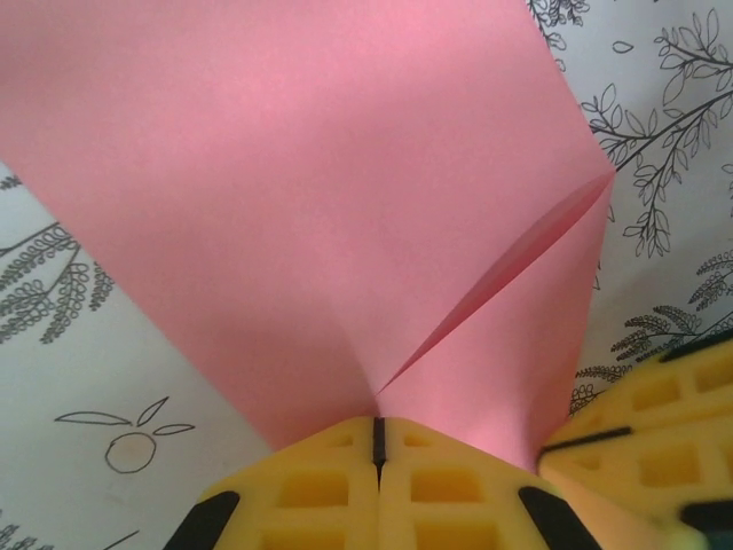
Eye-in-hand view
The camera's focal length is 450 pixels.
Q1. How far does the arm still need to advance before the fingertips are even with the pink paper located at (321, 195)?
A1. Around 1.4cm

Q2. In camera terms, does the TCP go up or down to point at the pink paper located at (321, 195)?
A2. Up

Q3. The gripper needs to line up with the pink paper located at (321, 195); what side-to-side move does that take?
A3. 1.1cm to the left

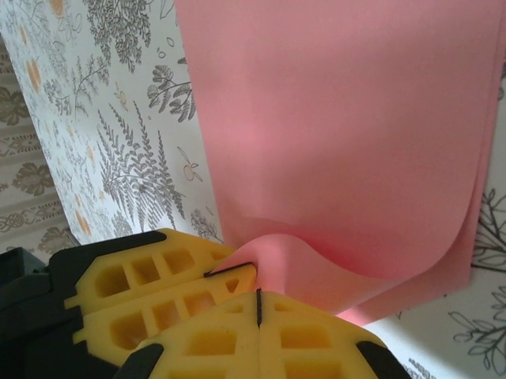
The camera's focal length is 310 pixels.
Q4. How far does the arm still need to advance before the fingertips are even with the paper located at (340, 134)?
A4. Around 1.0cm

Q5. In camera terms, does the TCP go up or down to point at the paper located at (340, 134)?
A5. Up

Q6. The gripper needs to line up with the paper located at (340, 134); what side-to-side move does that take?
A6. 2.1cm to the right

